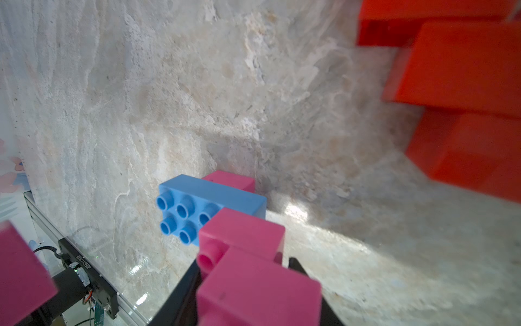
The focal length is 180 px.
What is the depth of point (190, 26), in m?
0.117
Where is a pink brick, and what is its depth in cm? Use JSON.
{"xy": [250, 292], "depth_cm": 5.3}
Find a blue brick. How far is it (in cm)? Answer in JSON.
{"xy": [190, 199], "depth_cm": 10.2}
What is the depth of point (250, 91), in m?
0.109
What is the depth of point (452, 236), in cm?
8.2
